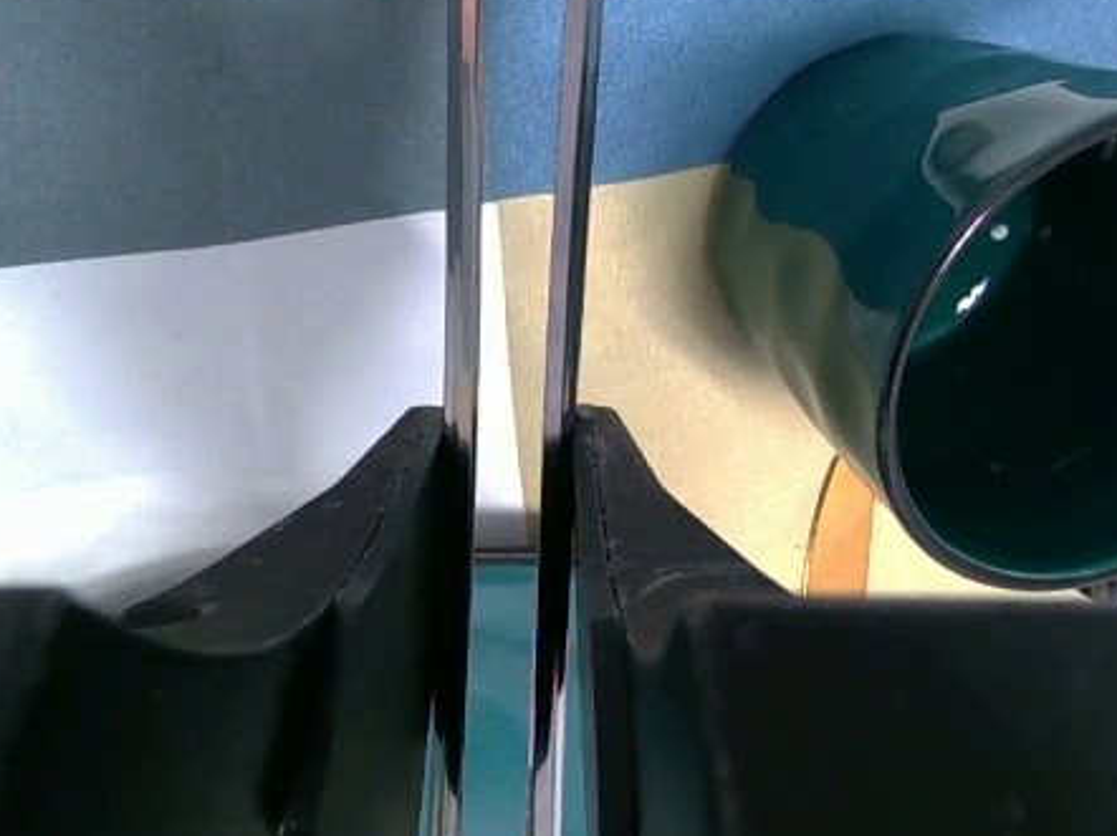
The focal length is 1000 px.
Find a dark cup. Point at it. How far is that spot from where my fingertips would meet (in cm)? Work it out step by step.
Where the fingertips would meet: pixel (511, 427), depth ≈ 14.9 cm
Dark cup: pixel (1057, 294), depth ≈ 21.7 cm
Ahead = object depth - fingertip depth = 21.7 - 14.9 = 6.8 cm
Right of the fingertips ≈ 11.8 cm
Down from the fingertips ≈ -2.1 cm
Total distance = √(ahead² + right² + down²) = √(6.8² + 11.8² + (-2.1)²) = 13.8 cm
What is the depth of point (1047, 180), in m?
0.216
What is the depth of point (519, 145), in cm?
20.4
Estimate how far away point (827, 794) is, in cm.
3.1
